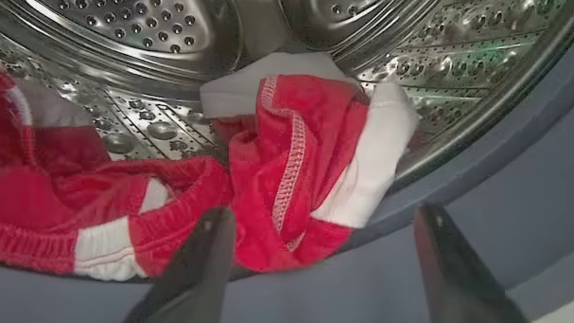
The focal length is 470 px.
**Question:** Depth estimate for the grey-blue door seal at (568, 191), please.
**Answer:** 13.8 cm.

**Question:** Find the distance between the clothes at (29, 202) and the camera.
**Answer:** 21.3 cm.

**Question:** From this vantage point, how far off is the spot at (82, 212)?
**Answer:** 21.1 cm.

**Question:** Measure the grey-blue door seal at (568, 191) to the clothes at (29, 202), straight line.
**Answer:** 21.6 cm.

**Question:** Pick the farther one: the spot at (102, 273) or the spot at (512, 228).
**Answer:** The spot at (102, 273).

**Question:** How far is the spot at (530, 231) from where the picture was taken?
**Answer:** 14.9 cm.

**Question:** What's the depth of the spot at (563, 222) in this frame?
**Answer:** 13.7 cm.

